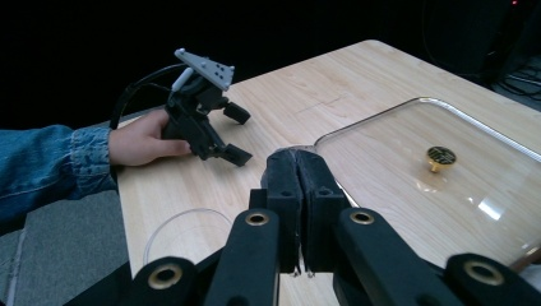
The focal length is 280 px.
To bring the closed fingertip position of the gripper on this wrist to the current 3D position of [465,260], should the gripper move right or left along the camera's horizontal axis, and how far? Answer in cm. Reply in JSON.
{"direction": "right", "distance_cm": 3.1}

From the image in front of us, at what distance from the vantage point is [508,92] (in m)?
1.422

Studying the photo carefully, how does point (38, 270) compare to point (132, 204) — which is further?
point (38, 270)

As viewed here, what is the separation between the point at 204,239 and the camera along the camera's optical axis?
1.031ft

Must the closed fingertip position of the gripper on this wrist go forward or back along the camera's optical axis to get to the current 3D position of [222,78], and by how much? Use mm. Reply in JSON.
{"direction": "forward", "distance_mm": 227}

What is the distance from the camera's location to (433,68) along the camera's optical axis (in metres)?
0.532

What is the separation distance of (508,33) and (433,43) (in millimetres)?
319

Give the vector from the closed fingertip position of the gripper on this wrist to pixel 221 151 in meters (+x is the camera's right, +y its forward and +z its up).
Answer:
(-0.071, 0.241, 0.009)

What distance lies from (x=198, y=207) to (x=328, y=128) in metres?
0.227

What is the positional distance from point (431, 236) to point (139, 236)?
1.070 feet

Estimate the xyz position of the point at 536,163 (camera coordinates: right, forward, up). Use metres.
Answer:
(0.337, 0.348, -0.014)

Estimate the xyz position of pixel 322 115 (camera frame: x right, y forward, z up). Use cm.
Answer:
(8.6, 45.7, 6.1)

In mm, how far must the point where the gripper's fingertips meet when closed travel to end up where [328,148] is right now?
298

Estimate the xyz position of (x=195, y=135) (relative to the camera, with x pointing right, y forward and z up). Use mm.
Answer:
(-91, 342, 21)

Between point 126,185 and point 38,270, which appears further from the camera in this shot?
point 38,270

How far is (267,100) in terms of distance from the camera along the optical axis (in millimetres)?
504

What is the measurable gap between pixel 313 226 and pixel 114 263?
1.149 meters

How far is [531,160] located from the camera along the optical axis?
1.160 feet

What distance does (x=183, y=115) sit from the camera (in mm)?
346

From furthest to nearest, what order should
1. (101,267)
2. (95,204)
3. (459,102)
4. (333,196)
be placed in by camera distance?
(95,204) → (101,267) → (459,102) → (333,196)

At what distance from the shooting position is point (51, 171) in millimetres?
340

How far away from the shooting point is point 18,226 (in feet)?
3.811

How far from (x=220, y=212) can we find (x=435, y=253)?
238mm

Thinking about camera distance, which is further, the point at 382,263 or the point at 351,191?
the point at 351,191

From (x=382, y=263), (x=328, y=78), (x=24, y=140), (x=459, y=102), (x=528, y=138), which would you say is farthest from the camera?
(x=328, y=78)

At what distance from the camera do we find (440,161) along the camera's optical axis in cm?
33.0

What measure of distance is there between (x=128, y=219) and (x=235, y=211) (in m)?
0.134
